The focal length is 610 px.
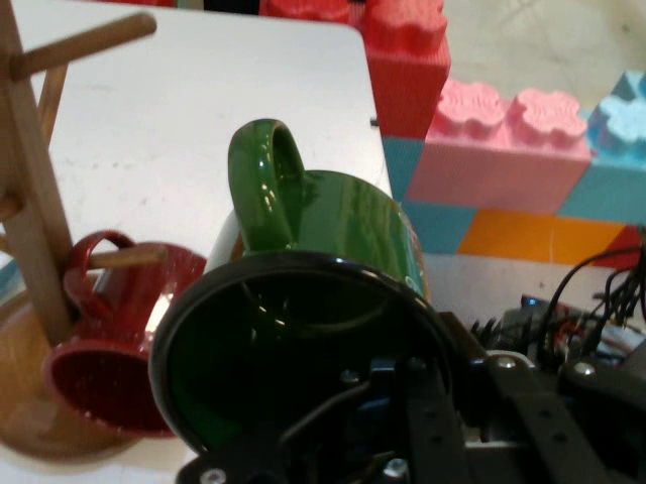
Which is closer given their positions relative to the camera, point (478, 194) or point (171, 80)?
point (171, 80)

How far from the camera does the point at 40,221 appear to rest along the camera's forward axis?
0.305 meters

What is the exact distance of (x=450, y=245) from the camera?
132.0cm

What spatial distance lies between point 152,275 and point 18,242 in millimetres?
79

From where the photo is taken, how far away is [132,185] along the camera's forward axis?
58.8 cm

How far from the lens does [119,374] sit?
42.1cm

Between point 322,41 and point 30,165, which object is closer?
point 30,165

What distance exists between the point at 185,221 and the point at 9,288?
0.157 m

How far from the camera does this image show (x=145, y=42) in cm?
73.1

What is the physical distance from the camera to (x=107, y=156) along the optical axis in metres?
0.607

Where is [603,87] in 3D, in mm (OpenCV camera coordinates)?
(859, -475, 1896)

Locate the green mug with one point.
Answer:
(324, 292)

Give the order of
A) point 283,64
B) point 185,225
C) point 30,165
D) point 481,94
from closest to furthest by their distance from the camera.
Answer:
1. point 30,165
2. point 185,225
3. point 283,64
4. point 481,94

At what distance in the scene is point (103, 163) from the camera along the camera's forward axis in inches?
23.63

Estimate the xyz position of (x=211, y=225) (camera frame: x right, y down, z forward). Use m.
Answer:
(-0.105, -0.015, 0.569)

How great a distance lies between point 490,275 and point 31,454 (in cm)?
108.1

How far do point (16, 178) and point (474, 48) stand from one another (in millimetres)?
1844

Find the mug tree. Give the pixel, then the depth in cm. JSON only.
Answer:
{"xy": [35, 202], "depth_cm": 29.5}

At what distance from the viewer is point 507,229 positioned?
1277 mm

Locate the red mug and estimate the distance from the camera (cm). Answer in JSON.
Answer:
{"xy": [106, 364], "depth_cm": 41.8}
